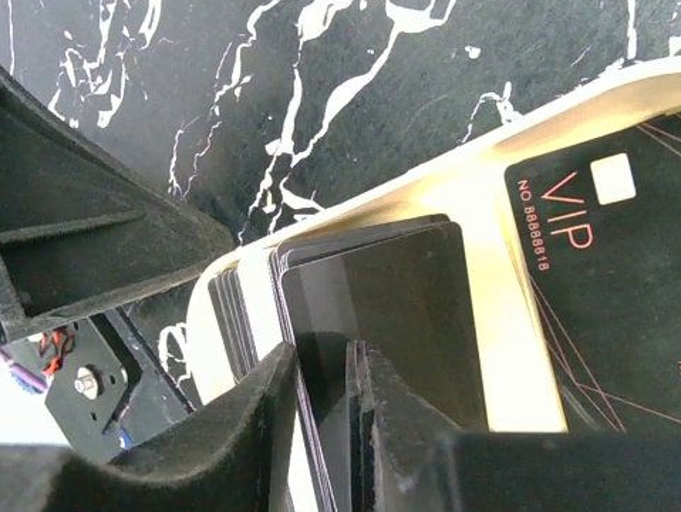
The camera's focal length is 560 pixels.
(1) Tell me which of point x=10, y=406 and point x=594, y=201 sits nearer to the lens.
Solution: point x=594, y=201
(2) Give me the depth of point x=533, y=205. [centimeters]
Solution: 14.8 centimetres
(3) I need to know which is nearer the camera, point x=471, y=215 or point x=506, y=148.
Solution: point x=506, y=148
